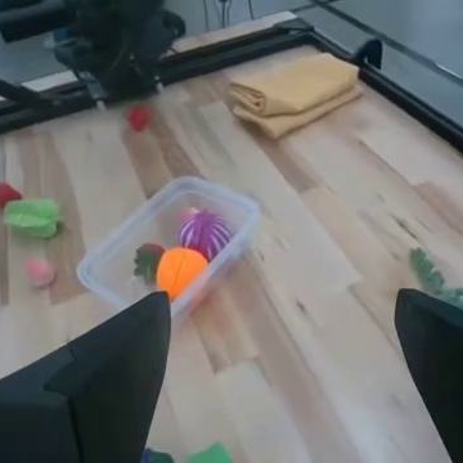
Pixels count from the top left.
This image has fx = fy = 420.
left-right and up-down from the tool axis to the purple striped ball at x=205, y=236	Left 2.1 in, down 3.9 in.
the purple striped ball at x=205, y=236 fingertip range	12.9 in.
